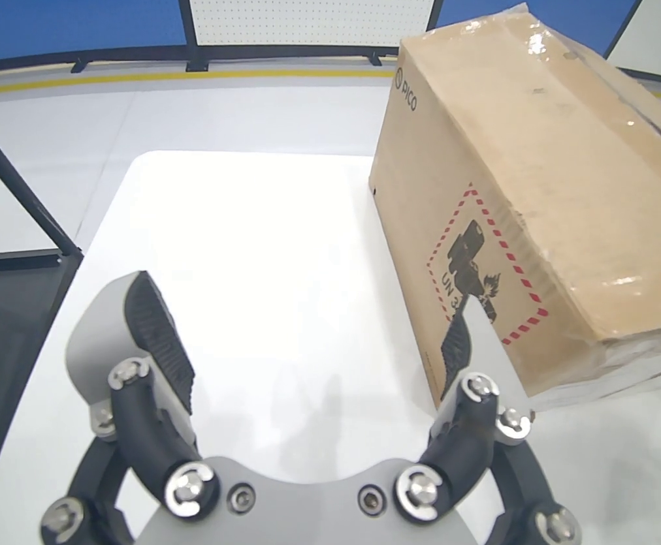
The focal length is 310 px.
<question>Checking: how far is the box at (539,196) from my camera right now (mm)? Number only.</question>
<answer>180</answer>
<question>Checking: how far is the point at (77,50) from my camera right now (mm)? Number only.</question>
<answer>1643</answer>
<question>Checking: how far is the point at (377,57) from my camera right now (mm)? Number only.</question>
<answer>2179</answer>
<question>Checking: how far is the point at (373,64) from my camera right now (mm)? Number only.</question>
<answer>2206</answer>
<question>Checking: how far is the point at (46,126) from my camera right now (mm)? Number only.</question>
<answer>1384</answer>
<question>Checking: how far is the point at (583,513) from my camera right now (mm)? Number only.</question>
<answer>229</answer>
